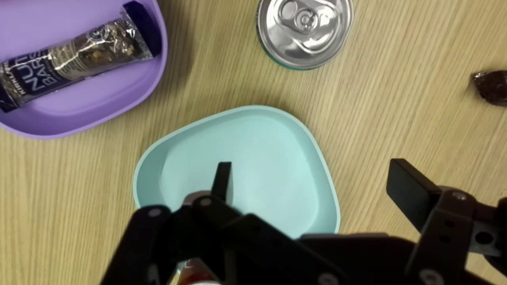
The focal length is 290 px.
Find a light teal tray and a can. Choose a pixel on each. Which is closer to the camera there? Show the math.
Light teal tray: pixel (252, 135), depth ≈ 29.0 cm
Can: pixel (303, 26), depth ≈ 16.6 cm
Compare the depths: 16.6 < 29.0
Answer: can
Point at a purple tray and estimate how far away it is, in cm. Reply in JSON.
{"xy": [39, 22], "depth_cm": 25.6}
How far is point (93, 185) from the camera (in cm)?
30.6
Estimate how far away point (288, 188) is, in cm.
30.8
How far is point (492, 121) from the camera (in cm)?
29.2
